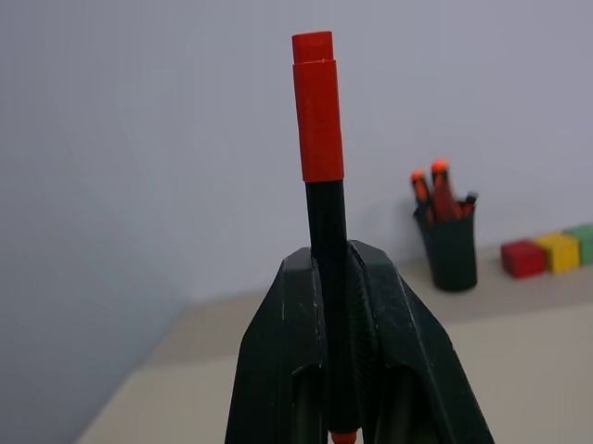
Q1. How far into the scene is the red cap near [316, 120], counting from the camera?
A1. 9 cm

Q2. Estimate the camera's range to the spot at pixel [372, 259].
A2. 8 cm

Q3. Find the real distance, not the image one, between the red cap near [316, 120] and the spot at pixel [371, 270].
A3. 4 cm

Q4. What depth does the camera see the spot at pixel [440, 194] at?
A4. 49 cm

